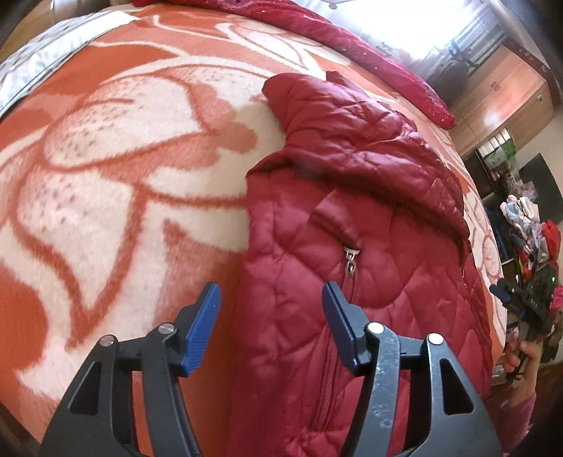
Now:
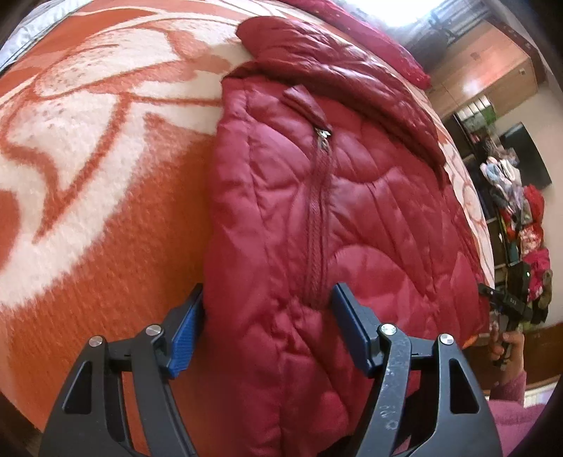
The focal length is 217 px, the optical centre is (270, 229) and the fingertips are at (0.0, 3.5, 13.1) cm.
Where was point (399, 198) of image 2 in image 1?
[416, 308]
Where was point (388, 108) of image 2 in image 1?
[421, 198]
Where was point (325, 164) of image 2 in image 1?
[349, 295]
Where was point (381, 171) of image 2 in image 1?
[404, 283]
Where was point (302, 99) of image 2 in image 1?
[334, 216]
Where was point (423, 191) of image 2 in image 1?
[443, 282]
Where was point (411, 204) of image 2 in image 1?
[427, 309]
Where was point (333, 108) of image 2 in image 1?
[364, 211]
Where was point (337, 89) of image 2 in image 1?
[371, 183]
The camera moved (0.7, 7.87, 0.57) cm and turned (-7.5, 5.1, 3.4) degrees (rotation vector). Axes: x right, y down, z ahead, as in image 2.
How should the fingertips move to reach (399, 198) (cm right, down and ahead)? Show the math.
Match in image 1: (416, 308)
Lens distortion: too large to triangulate
Estimated depth: about 19.2 cm
Right of the camera: about 13.1 cm
Down from the camera: about -3.1 cm
Offset = (right, down, depth) - fingertips = (13.1, -3.1, 19.2) - (0.0, 3.5, 13.1) = (13.1, -6.6, 6.1) cm
Would closing now pinch that exact spot? no
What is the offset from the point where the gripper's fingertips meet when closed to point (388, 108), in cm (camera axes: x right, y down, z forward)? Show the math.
Match in image 1: (421, 198)
Lens distortion: too large to triangulate
Estimated depth: about 21.6 cm
Right of the camera: about 15.2 cm
Down from the camera: about -15.5 cm
Offset = (right, down, depth) - fingertips = (15.2, -15.5, 21.6) - (0.0, 3.5, 13.1) = (15.2, -19.0, 8.5) cm
Would closing now pinch that exact spot? no
